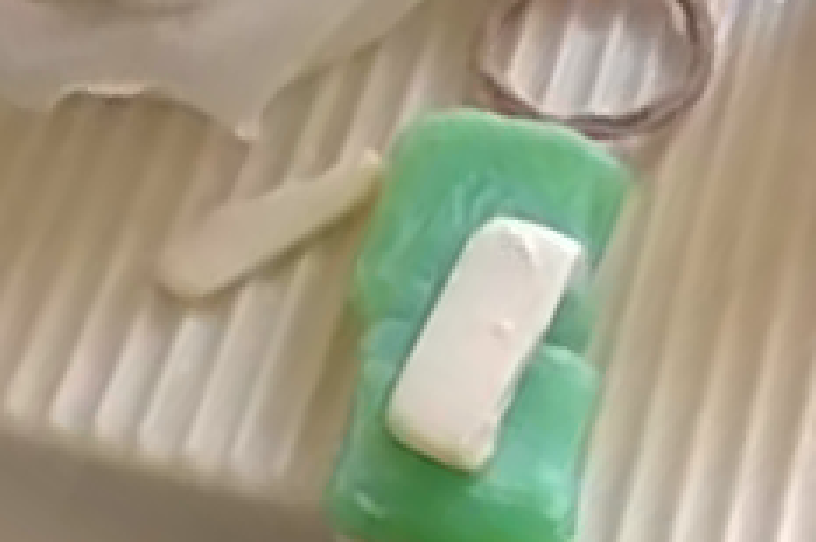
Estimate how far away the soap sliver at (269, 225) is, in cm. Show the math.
Opposite edges: (155, 285), (384, 159)
Physical size: about 6.1 cm
Size in the image = sqrt((384 - 155)^2 + (285 - 159)^2) = 261 px
Focal length: about 1990 px
Distance = focal length * physical size / size in the image = 1990 * 6.1 / 261 = 46.5 cm
